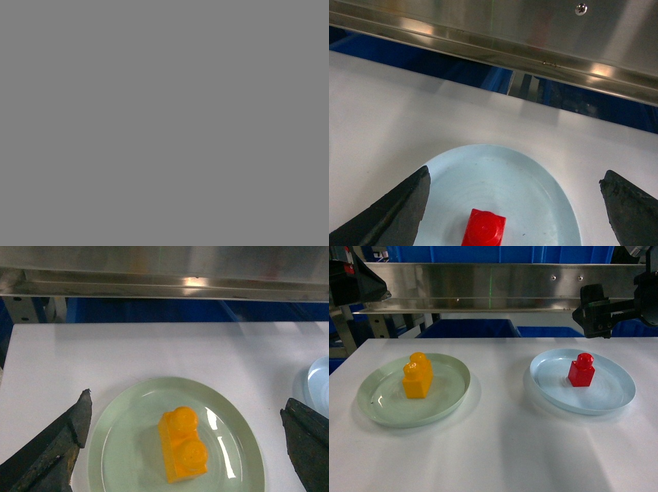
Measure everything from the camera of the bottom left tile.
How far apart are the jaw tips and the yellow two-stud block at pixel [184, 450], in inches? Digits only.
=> 4.7
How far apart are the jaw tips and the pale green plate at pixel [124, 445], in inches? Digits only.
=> 6.7
